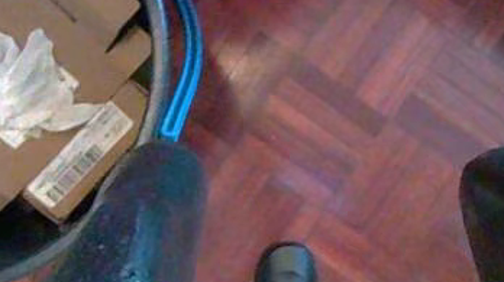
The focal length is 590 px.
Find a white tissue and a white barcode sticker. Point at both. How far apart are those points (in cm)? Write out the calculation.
White tissue: pixel (18, 91), depth ≈ 47.0 cm
White barcode sticker: pixel (110, 123), depth ≈ 46.1 cm
Difference across the image ≈ 8.2 cm
Depth difference = 47.0 - 46.1 = 0.9 cm
Distance = √(difference across the image² + depth difference²) = √(8.2² + 0.9²) = 8.2 cm
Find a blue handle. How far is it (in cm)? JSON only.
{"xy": [184, 91], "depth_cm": 37.0}
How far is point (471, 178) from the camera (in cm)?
9.9
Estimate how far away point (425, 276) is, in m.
0.641
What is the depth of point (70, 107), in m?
0.490
